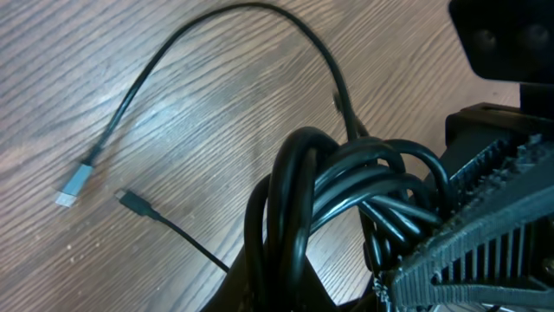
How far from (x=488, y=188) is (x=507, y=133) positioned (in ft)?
0.107

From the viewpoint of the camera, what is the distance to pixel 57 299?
0.222 m

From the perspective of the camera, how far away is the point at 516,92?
46.5 cm

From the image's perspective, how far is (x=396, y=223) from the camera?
0.314 feet

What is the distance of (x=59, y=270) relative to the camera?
0.223 meters

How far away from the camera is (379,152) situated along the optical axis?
8.6cm

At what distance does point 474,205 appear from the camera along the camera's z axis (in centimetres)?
9.9

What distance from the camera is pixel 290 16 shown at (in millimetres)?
308

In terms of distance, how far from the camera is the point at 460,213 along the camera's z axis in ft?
0.325

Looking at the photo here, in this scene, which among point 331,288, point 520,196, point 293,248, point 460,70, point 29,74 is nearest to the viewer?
point 293,248

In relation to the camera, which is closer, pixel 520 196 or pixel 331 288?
pixel 520 196

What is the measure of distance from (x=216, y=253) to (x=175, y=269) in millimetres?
39

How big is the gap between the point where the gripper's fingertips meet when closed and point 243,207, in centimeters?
19.1

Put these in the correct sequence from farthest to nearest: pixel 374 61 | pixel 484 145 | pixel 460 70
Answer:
1. pixel 460 70
2. pixel 374 61
3. pixel 484 145

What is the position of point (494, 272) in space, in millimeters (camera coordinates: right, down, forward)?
(81, 43, 104)

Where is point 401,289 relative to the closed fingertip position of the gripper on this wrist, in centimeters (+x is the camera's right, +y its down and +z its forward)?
(4.4, 1.3, 0.2)

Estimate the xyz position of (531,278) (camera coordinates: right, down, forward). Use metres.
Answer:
(0.097, 0.047, 0.106)

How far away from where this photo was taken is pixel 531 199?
9.2 cm

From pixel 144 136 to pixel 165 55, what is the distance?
78 mm

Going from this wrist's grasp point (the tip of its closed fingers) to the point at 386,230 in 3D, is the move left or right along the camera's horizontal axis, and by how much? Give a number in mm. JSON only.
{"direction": "right", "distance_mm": 39}

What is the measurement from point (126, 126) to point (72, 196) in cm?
7.1

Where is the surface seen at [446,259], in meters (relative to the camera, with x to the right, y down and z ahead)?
(0.059, 0.036, 0.097)

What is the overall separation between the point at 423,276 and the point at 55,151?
266mm

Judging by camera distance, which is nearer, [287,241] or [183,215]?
[287,241]

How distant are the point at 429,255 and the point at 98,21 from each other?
29.0 cm

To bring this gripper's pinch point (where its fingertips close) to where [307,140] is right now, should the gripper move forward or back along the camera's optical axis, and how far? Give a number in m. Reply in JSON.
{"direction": "back", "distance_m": 0.020}

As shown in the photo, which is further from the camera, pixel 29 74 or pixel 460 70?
pixel 460 70
